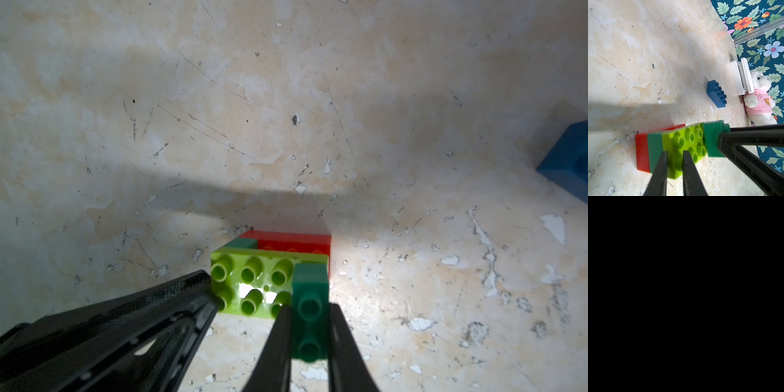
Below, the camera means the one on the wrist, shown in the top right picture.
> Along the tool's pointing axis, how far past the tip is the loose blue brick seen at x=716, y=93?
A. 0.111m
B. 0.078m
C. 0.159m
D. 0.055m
C
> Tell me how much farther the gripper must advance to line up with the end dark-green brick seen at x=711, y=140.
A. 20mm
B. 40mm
A
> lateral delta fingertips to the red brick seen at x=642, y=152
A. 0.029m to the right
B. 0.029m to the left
B
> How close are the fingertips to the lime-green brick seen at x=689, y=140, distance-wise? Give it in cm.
1.5cm.
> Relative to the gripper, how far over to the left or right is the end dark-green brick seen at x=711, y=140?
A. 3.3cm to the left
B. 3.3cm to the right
B
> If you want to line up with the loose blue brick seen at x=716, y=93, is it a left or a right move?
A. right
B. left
A
